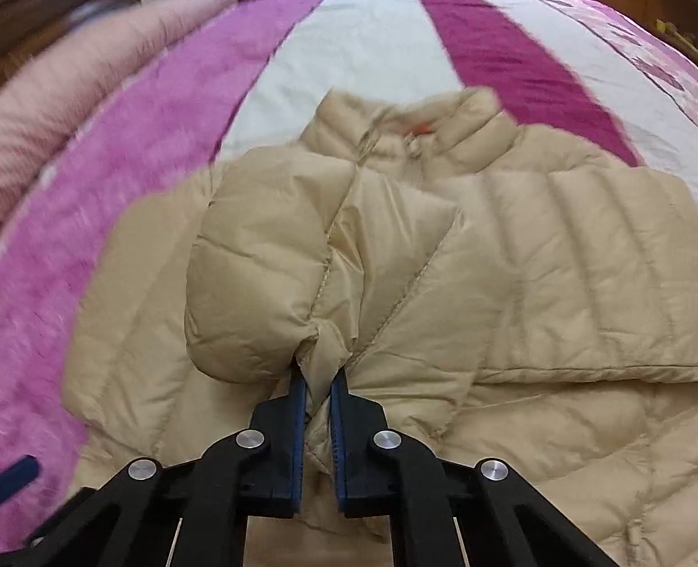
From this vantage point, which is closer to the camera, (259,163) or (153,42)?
(259,163)

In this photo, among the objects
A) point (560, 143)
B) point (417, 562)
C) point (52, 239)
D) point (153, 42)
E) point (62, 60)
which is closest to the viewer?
point (417, 562)

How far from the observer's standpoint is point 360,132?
27.0 centimetres

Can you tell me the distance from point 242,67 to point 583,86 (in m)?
0.532

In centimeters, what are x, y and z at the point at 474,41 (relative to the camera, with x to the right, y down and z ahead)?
(21.0, -38.1, 42.9)

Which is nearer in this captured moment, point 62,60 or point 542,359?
point 542,359

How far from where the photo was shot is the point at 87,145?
0.472m

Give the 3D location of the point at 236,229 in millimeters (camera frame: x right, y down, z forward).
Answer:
(-39, -19, 116)

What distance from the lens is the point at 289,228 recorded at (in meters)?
0.120

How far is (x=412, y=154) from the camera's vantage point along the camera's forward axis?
0.264m

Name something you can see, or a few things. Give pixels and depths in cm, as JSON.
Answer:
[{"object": "sleeve cuff", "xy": [321, 352], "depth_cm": 10.9}]

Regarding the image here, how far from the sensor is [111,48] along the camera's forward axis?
0.559m

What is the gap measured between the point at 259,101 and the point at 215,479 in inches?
17.44

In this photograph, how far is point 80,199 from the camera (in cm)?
36.7

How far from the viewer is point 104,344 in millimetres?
176

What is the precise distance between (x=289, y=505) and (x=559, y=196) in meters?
0.224

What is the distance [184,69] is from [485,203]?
69.0cm

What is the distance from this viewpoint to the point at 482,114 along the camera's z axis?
0.808ft
